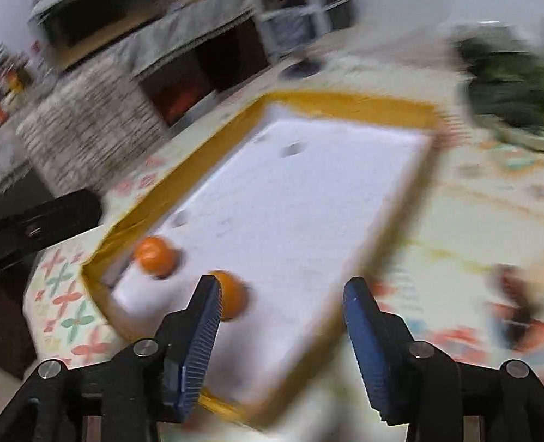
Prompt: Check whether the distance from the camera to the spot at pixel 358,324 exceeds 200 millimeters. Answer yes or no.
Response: no

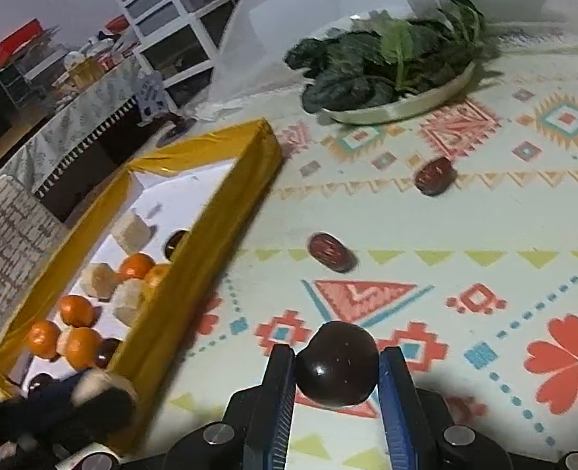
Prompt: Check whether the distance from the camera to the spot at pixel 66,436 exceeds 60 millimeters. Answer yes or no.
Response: yes

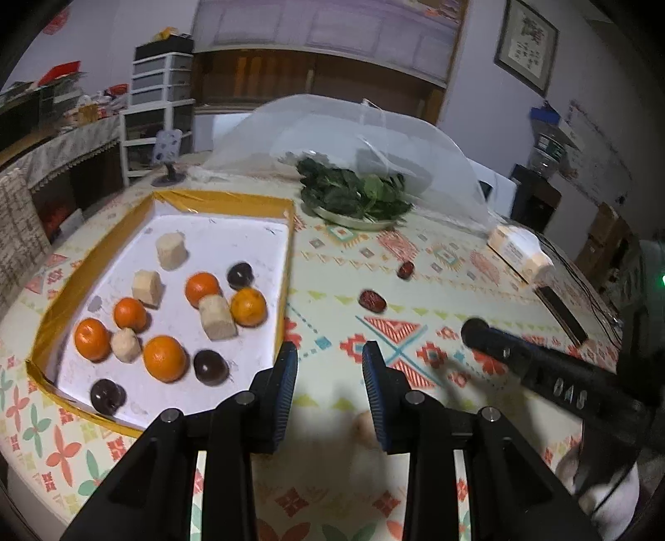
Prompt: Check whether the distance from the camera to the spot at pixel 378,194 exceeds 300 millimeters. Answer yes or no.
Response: yes

